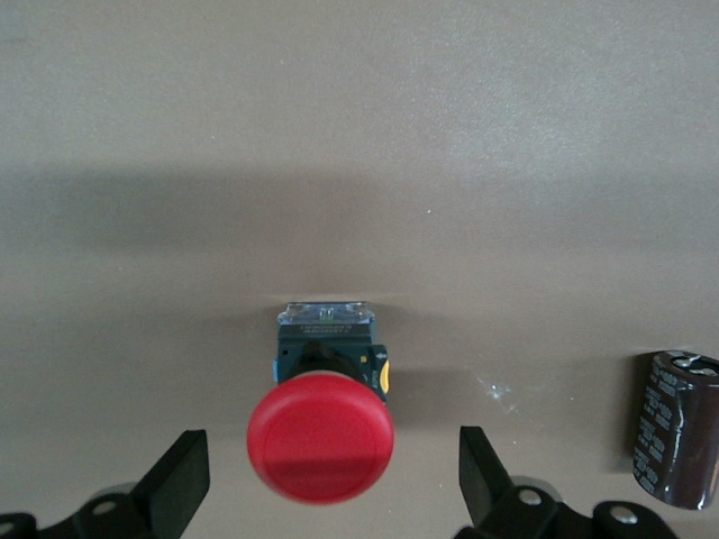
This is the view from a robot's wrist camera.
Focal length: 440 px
- If the arm must stay on the far side of the red button seen at (320,432) from the capacitor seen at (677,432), which side of the red button seen at (320,432) should it be on, right or left?
- left
- Suppose the picture is mirrored top-to-bottom. Is the yellow button seen at (385,370) then to the right or left of the capacitor?
- left
